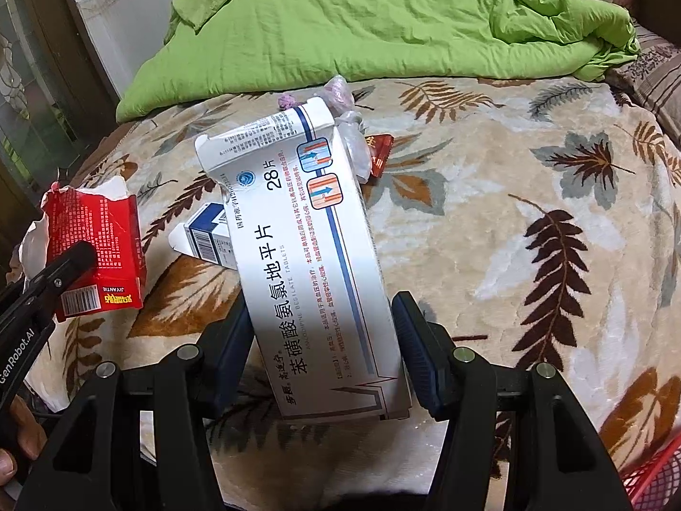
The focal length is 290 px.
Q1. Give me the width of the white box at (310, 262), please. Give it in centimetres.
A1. 5.0 centimetres.

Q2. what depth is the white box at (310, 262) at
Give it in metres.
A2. 0.102 metres.

